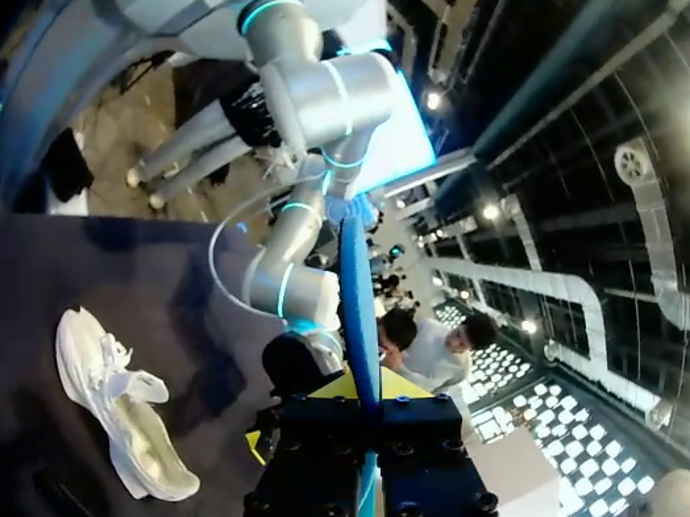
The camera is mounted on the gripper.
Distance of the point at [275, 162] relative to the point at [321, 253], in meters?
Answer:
around 2.16 meters
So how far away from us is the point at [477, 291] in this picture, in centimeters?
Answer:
around 741 centimeters
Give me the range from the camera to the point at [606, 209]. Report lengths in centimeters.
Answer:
around 302 centimeters
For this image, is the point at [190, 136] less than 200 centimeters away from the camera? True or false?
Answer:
true
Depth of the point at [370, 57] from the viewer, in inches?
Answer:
around 12 inches
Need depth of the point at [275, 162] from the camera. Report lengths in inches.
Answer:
around 163 inches
